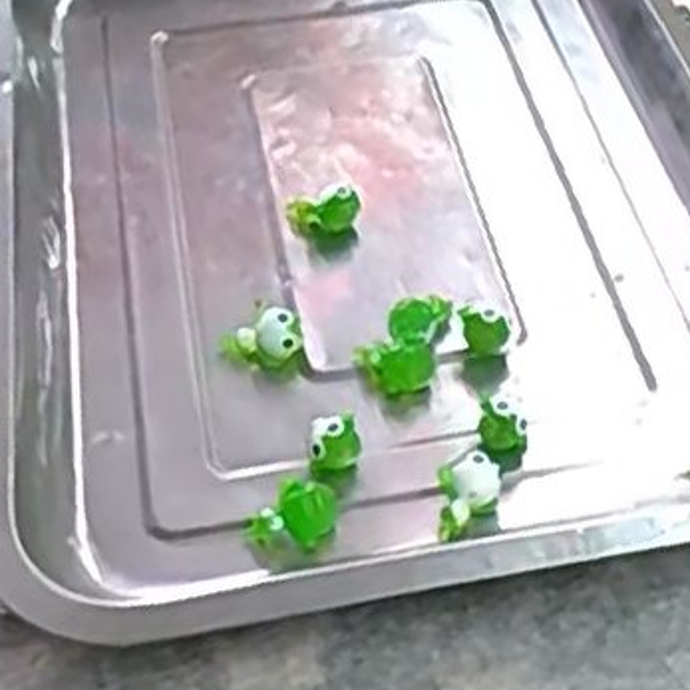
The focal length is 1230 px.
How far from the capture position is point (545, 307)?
1.324ft

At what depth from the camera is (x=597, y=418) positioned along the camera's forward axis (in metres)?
0.370

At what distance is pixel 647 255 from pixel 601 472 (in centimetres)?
9.1

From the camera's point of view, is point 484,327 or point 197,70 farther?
point 197,70

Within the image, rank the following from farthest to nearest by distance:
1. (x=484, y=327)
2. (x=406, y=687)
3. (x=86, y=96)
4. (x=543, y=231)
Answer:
(x=86, y=96) → (x=543, y=231) → (x=484, y=327) → (x=406, y=687)

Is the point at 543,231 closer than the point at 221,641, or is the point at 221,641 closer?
the point at 221,641

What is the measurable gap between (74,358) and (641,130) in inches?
8.89

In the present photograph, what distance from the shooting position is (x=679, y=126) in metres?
0.452

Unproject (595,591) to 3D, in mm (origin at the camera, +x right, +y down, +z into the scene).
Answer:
(70, 69, 334)

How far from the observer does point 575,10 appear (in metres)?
0.506

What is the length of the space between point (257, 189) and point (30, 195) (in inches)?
3.13

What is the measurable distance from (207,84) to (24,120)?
7.8 centimetres

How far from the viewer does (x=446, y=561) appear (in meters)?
0.315

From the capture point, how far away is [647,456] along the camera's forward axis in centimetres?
36.1

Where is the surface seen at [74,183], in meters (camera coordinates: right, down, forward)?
(-0.096, -0.057, 0.450)

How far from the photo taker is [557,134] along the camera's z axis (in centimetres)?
46.7

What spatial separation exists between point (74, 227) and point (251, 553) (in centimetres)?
14.9

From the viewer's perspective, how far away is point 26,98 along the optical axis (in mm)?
461

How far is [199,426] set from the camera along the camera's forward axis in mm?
376

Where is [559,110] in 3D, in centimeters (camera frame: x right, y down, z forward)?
(8.3, -9.0, 47.6)

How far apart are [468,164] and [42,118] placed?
154 millimetres

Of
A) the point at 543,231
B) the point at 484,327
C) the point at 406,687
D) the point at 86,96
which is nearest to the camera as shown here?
the point at 406,687

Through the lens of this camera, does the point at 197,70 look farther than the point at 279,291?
Yes
